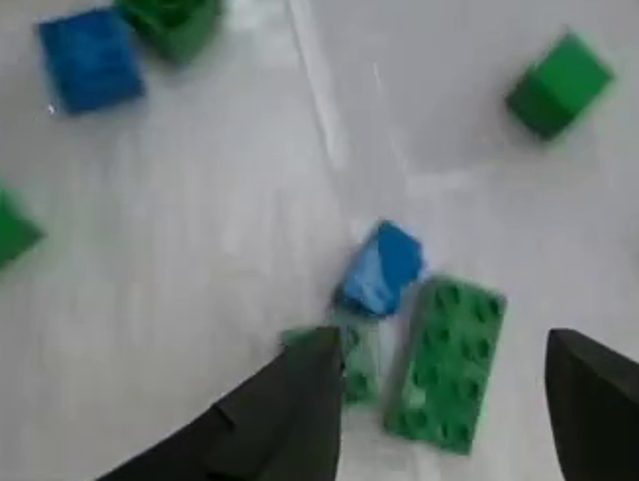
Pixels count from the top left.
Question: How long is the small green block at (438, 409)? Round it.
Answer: About 6 cm

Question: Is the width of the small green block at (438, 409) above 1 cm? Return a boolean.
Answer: True

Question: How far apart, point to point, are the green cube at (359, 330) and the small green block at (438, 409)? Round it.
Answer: About 4 cm

